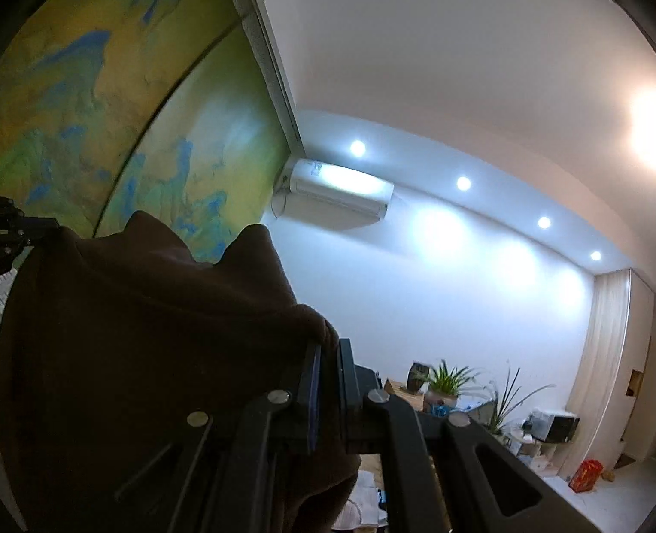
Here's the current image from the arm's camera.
The point at (134, 316) is it farther from camera than the point at (413, 328)? Yes or no?

No

What's the camera depth reading for the point at (541, 283)? Answer in metres. A rough figure will do.

1.7

how far the point at (413, 328) from the point at (339, 231)
Answer in metres. A rough figure will do.

0.9

How far into the scene is the point at (295, 278), counting from the camera? Answer in metres. A rough figure will do.

2.0

What is the distance between the camera and the point at (339, 231)? Answer in metres. A rough figure will do.

2.0

Camera distance of the point at (310, 274)? Answer in metres. A rough figure will do.

2.0

